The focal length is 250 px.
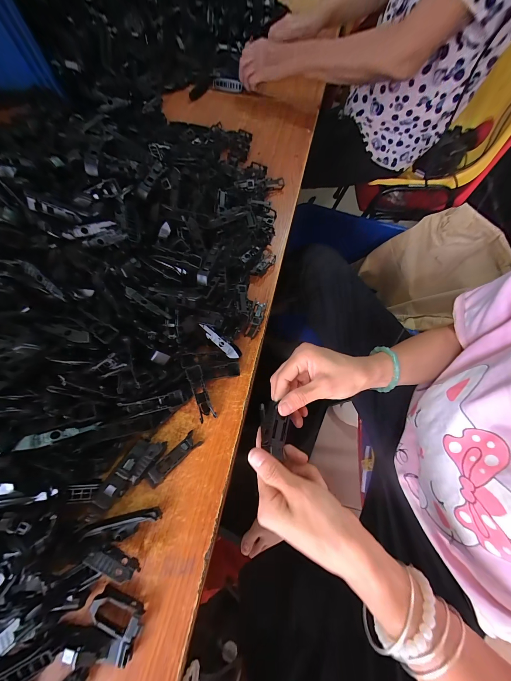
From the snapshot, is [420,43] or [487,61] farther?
[487,61]

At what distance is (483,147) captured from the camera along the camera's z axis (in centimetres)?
78.7

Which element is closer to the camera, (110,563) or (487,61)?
(110,563)

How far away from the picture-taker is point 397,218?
0.88 meters

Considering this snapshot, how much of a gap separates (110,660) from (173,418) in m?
0.20

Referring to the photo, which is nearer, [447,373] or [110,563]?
[110,563]

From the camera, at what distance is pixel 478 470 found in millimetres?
208

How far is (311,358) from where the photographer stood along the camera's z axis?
0.26 m

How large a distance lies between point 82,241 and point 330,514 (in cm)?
38.7

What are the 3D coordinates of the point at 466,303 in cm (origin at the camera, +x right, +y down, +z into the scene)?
(28.0, -5.0, 32.6)

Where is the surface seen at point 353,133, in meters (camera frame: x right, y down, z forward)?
(0.298, -0.626, 0.743)

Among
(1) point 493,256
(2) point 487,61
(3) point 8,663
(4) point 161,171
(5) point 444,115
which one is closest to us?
(3) point 8,663

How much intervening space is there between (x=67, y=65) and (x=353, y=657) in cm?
105.1

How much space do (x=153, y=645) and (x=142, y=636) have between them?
0.01 meters

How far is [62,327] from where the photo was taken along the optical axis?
0.866ft

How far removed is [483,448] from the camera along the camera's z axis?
212 millimetres

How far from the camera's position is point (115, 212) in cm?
31.9

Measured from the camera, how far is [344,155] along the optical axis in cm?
77.7

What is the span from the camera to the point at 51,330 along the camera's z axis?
26.3 cm

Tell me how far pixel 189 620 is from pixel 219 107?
0.89 meters

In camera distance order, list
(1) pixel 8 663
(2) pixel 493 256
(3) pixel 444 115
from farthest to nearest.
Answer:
(2) pixel 493 256 > (3) pixel 444 115 > (1) pixel 8 663

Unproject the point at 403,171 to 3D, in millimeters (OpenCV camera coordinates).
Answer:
(493, -565, 822)

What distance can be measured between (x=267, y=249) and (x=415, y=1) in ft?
2.37
